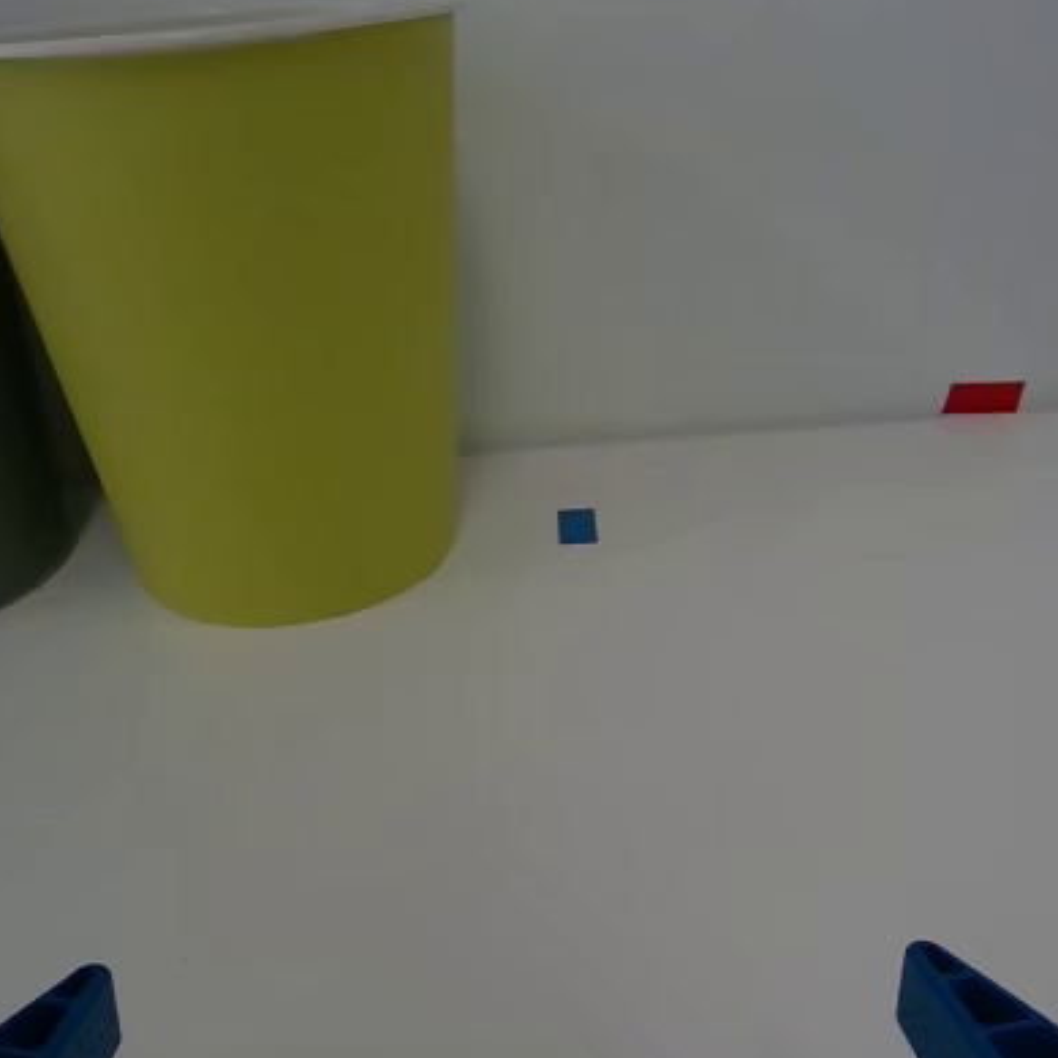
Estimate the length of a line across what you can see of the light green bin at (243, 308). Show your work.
Physical size ≈ 23.4 cm
Edges: (182, 33), (226, 625)
Size in pixels = √((226 − 182)² + (625 − 33)²) = 594 px
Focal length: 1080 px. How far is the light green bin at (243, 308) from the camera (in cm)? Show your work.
Distance = focal length × physical size ÷ size in pixels = 1080 × 23.4 ÷ 594 = 42.5 cm
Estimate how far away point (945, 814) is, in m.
0.338
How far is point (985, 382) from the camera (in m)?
0.584
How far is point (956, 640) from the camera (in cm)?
41.5
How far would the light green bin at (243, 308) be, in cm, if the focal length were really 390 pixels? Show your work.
Distance = focal length × physical size ÷ size in pixels = 390 × 23.4 ÷ 594 = 15.4 cm
